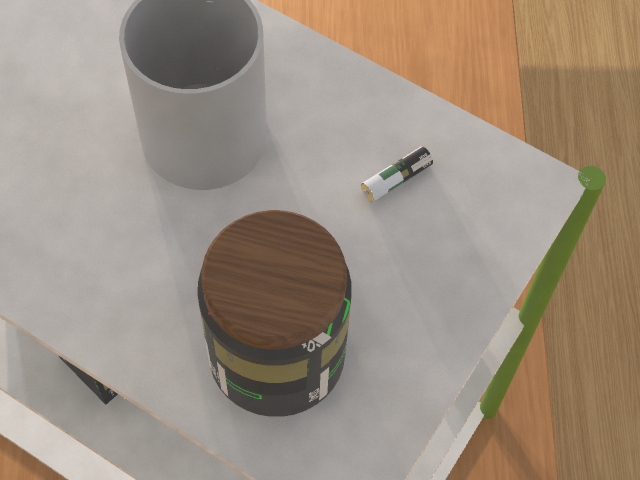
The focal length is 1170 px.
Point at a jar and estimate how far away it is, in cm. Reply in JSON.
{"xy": [275, 312], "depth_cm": 60.6}
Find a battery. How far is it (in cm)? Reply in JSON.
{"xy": [397, 173], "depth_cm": 76.7}
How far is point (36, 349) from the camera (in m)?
0.969
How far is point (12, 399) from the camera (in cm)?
119.2
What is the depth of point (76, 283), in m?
0.741
